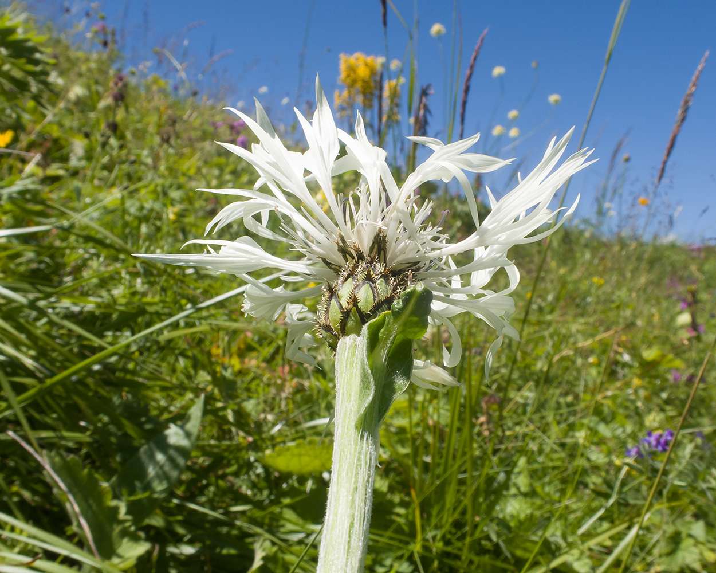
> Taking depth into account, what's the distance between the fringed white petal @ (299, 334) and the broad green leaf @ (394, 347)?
They're about 2.9 centimetres apart.
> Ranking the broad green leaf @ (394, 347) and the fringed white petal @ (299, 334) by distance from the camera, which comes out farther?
The fringed white petal is further.
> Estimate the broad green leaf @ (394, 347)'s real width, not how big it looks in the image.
roughly 0.7 centimetres
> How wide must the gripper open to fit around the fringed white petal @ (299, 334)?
Best guess: 0.5 centimetres.
